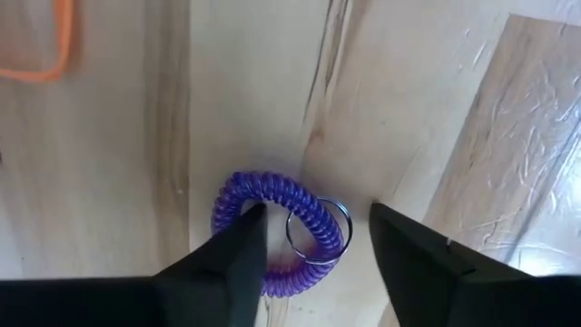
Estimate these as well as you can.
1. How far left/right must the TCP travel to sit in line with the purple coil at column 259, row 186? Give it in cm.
2.2 cm left, roughly.
